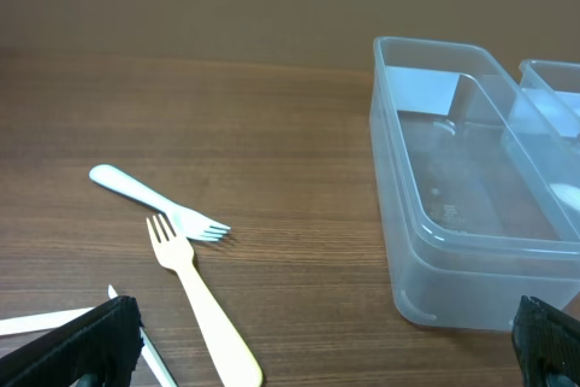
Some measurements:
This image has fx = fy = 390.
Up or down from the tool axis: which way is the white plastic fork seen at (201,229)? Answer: down
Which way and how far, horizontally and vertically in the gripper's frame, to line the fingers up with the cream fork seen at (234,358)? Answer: 5.8 cm left, 13.3 cm down
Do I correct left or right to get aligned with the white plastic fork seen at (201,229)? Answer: left
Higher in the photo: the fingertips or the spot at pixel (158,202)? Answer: the spot at pixel (158,202)
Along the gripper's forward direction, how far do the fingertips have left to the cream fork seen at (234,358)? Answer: roughly 9.5 cm
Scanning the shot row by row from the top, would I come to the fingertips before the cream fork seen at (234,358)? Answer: yes
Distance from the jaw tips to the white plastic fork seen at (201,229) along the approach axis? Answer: roughly 19.6 cm
